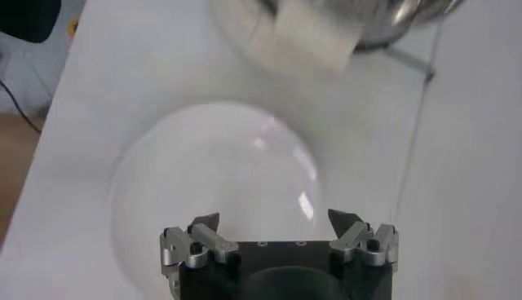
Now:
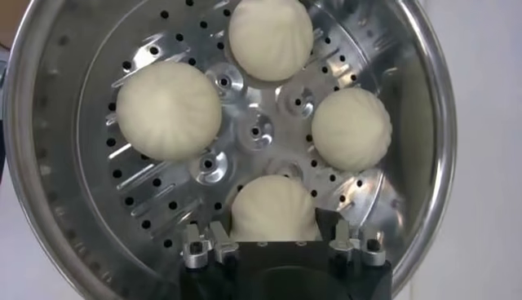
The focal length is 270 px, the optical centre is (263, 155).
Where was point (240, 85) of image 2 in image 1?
out of view
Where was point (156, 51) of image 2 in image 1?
out of view
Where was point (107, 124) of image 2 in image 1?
out of view
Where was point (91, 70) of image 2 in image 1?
out of view
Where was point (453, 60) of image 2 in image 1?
out of view
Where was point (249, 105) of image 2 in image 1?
out of view
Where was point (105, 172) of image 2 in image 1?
out of view
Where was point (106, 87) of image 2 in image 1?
out of view
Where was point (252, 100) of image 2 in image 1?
out of view
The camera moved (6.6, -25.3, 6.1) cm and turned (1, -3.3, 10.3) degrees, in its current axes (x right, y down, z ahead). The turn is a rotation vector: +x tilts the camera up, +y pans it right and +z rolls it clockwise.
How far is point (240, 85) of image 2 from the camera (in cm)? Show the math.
Same point in image 1: out of view, so can't triangulate
Depth ≈ 24.0 cm
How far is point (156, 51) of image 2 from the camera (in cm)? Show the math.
Same point in image 1: out of view, so can't triangulate
Depth ≈ 22.5 cm
